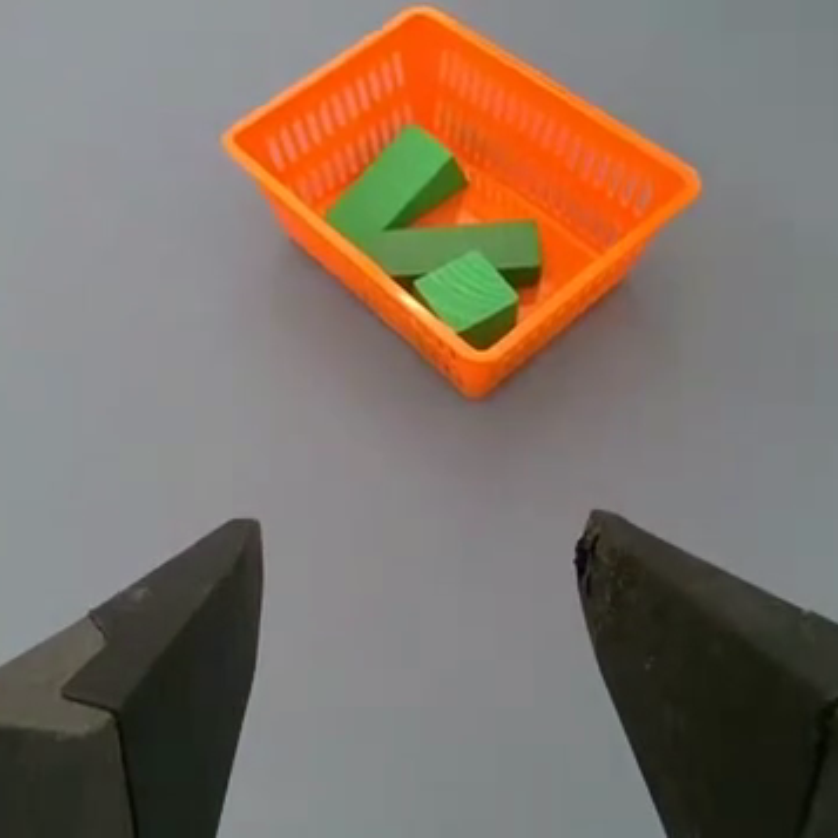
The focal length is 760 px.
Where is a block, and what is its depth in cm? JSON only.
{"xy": [409, 179], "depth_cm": 33.3}
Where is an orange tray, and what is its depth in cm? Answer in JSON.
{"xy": [566, 170], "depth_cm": 31.1}
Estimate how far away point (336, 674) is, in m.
0.27
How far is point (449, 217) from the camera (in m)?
0.34
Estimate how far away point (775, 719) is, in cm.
6.3
